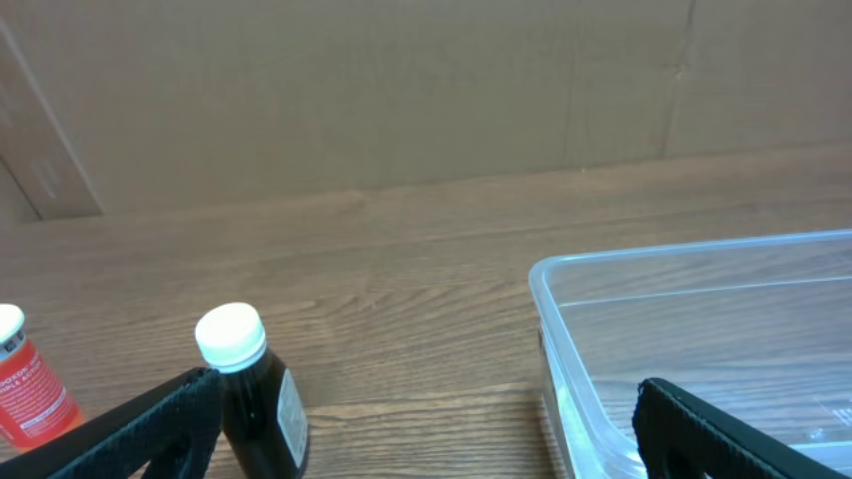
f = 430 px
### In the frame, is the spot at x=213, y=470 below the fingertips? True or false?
true

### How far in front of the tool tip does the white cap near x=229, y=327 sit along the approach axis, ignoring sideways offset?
98 mm

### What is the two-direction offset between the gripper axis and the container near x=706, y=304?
right by 180 mm; down by 86 mm

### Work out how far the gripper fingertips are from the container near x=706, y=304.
256 mm

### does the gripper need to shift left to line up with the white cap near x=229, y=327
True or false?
true

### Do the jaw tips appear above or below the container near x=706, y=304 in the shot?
below

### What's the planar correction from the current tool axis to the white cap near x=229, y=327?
left by 95 mm; down by 58 mm

